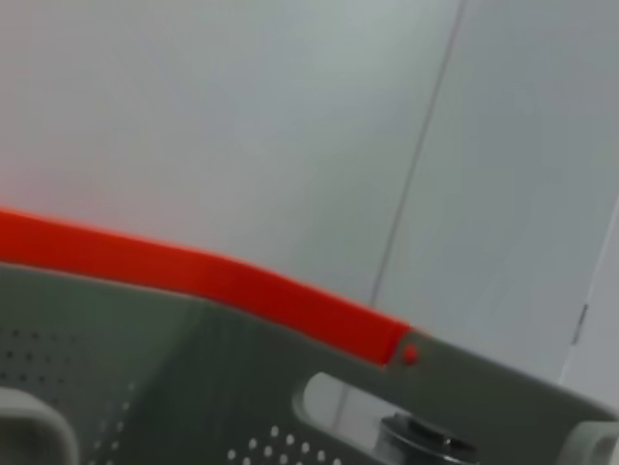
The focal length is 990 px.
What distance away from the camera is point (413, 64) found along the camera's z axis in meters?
0.66

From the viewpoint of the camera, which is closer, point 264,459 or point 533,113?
point 264,459

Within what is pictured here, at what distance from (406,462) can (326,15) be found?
276 mm

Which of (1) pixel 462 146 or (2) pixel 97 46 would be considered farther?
(1) pixel 462 146

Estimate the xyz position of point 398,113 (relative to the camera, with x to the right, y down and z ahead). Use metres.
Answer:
(0.060, -0.080, 0.665)

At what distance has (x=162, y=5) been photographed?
1.627 feet

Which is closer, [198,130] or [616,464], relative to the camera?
[198,130]

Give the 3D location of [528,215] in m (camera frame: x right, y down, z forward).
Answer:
(0.185, -0.015, 0.848)

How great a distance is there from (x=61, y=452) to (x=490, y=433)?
29.0 centimetres

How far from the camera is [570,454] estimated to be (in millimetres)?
332

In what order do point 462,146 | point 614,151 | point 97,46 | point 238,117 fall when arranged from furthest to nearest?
point 614,151
point 462,146
point 238,117
point 97,46

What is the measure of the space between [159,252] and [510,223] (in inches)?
15.83

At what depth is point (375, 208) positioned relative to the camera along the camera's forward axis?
67.3 cm

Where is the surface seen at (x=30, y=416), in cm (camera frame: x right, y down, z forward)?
(-4.7, 3.1, 17.0)

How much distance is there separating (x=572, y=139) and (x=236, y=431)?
48.4cm

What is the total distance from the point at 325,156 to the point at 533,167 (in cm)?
27.7

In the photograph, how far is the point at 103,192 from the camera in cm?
49.8

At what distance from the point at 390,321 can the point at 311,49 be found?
7.27 inches

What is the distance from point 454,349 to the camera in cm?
45.9

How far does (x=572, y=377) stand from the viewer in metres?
1.00

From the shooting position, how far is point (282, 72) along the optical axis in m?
0.57

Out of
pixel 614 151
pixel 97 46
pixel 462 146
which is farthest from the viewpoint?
pixel 614 151

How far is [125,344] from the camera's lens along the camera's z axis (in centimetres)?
50.1
